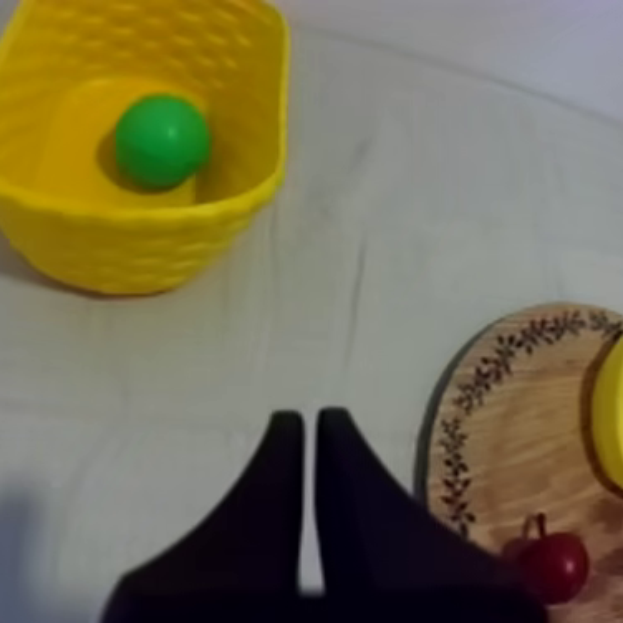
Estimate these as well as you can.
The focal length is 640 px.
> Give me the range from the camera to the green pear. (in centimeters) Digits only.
42.6
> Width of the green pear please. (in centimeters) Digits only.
6.8
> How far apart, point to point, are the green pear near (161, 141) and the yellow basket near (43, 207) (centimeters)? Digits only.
12.9
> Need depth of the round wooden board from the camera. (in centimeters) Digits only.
45.1
